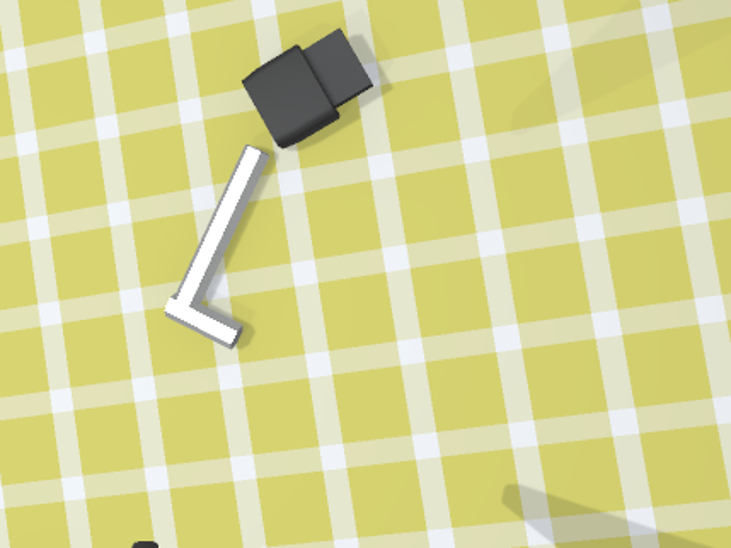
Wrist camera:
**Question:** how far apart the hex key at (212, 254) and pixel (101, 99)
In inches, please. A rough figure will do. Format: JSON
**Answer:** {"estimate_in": 3}

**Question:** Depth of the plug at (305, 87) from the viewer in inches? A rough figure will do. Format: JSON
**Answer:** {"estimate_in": 12}

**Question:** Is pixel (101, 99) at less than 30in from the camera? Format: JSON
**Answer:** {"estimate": true}

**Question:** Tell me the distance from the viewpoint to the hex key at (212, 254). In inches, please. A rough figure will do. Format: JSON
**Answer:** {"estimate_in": 12}

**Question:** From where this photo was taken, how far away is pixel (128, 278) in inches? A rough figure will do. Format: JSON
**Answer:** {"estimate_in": 12}

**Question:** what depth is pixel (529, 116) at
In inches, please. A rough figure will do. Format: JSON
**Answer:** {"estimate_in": 12}

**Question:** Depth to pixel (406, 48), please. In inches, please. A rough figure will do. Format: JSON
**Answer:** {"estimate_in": 12}

